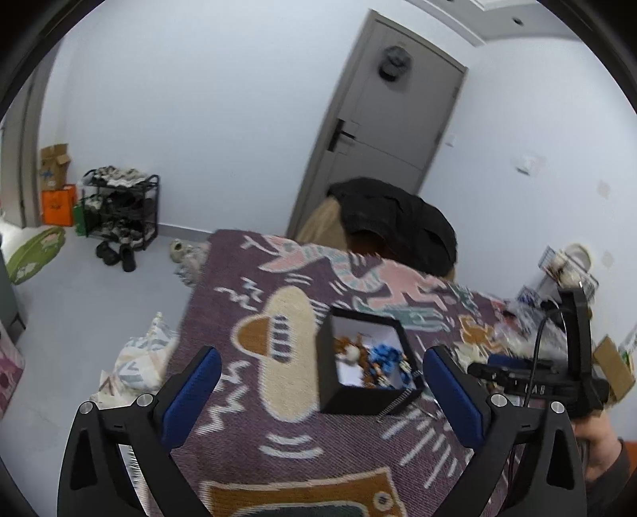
[INFO] straight-line distance the black box at (331, 386) to the spot at pixel (250, 299): 17.8 cm
[INFO] straight-line distance the grey door at (390, 131) to the spot at pixel (271, 68): 92.0 cm
[INFO] straight-line distance the spot at pixel (339, 131) to the spot at pixel (433, 269): 119.0 cm
[INFO] straight-line distance the spot at pixel (237, 271) to the spot at pixel (404, 198): 60.1 cm
[INFO] range to the spot at pixel (339, 131): 141.6 cm
[INFO] the black box at (331, 386) distance from lens: 22.0 cm
[INFO] the spot at pixel (271, 68) depth value: 109.2 cm
